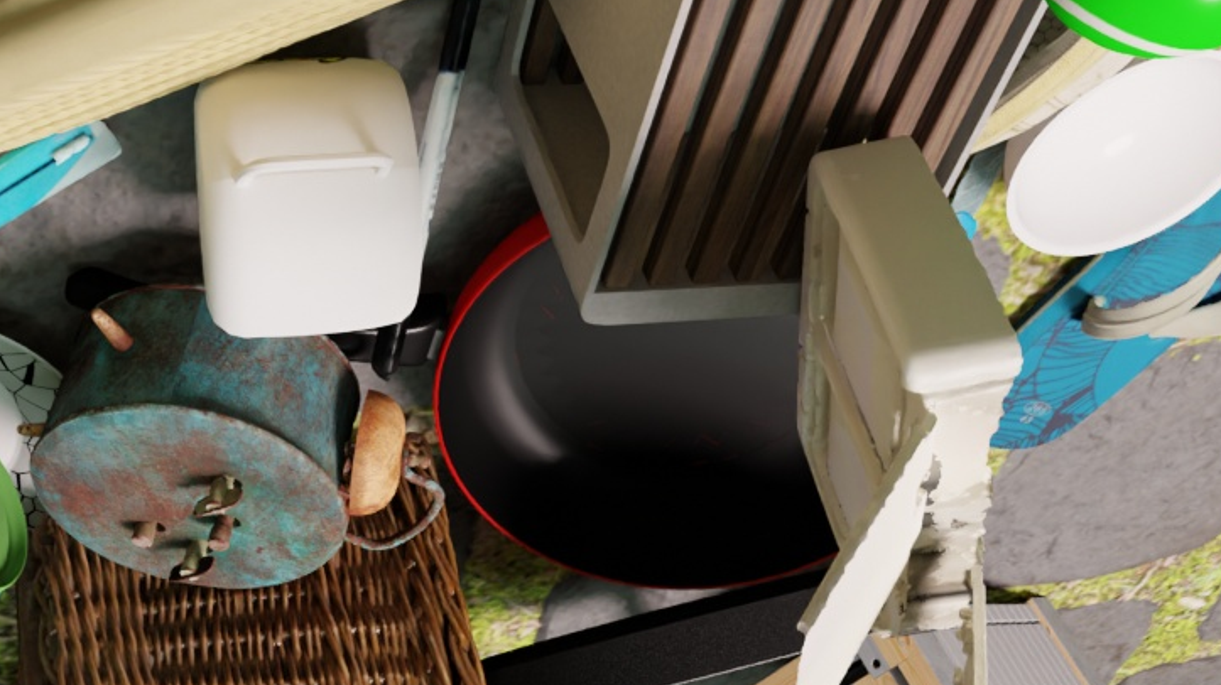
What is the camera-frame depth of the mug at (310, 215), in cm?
51.8
